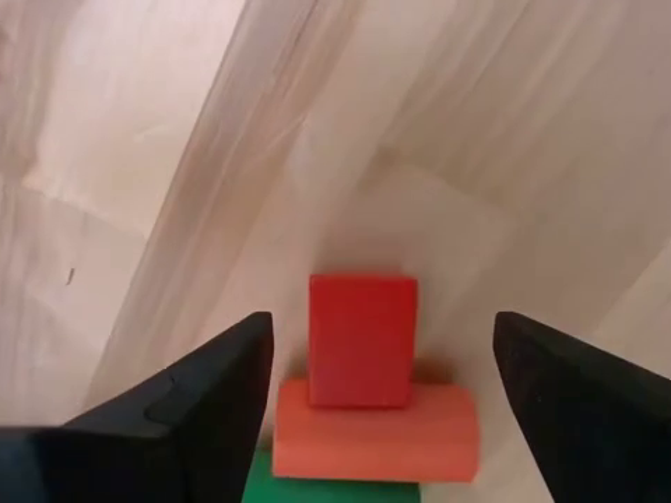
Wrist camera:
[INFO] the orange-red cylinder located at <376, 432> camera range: 12.6 cm
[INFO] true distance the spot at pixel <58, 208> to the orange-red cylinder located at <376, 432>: 10.9 cm
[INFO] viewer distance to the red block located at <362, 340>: 12.1 cm
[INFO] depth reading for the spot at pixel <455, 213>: 12.8 cm
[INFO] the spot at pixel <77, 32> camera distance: 11.0 cm
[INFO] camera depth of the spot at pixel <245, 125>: 11.9 cm
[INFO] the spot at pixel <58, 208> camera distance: 12.7 cm
